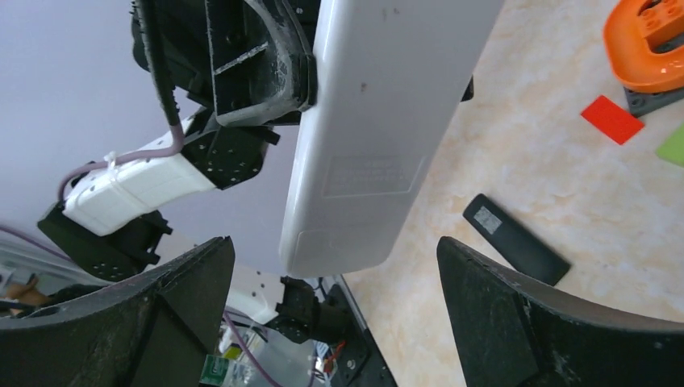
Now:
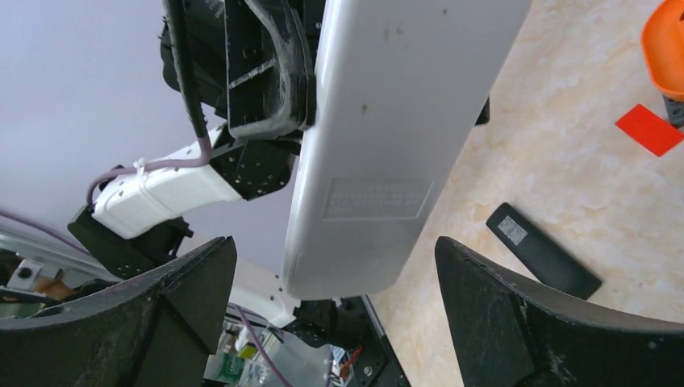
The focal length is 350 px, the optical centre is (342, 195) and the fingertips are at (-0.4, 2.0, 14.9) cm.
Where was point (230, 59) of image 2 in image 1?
[213, 45]
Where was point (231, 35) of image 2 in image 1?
[212, 21]
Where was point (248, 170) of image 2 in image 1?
[219, 156]
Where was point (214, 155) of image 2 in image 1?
[185, 142]
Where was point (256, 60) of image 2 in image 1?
[240, 46]
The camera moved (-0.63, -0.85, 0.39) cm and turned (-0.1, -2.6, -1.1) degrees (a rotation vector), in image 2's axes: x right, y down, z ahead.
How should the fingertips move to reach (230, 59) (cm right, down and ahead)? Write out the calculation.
In image 1: (213, 45)
Lens distortion: small
Without the rotation = (213, 45) rotated by (0.1, 2.6, 1.1) degrees = (234, 44)
Shift in y = 44 − 59 = -15 px
Pixels from centre = 44 − 195 = -151 px
Depth = (focal length × move down − pixels from centre × move ahead) ÷ shift = (350 × (-0.85) − (-151) × 0.39) ÷ (-15) = (-297.5 − (-58.89)) ÷ (-15) = -238.61 ÷ (-15) = 15.9 cm
Right of the camera = (x − centre x) × depth ÷ focal length = (230 − 342) × 15.9 ÷ 350 = -5.1 cm
Down from the camera = (y − centre y) × depth ÷ focal length = (59 − 195) × 15.9 ÷ 350 = -6.2 cm
Offset = (right, down, depth) − fingertips = (-5.1, -6.2, 15.9) − (-0.4, 2.0, 14.9) = (-4.7, -8.2, 1.0) cm
Between the fingers? no
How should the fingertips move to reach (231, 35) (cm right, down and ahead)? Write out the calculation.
In image 1: (212, 21)
Lens distortion: small
Without the rotation = (212, 21) rotated by (0.1, 2.6, 1.1) degrees = (233, 21)
Shift in y = 21 − 35 = -14 px
Pixels from centre = 21 − 195 = -174 px
Depth = (focal length × move down − pixels from centre × move ahead) ÷ shift = (350 × (-0.85) − (-174) × 0.39) ÷ (-14) = (-297.5 − (-67.86)) ÷ (-14) = -229.64 ÷ (-14) = 16.4 cm
Right of the camera = (x − centre x) × depth ÷ focal length = (231 − 342) × 16.4 ÷ 350 = -5.2 cm
Down from the camera = (y − centre y) × depth ÷ focal length = (35 − 195) × 16.4 ÷ 350 = -7.5 cm
Offset = (right, down, depth) − fingertips = (-5.2, -7.5, 16.4) − (-0.4, 2.0, 14.9) = (-4.8, -9.5, 1.5) cm
Between the fingers? no
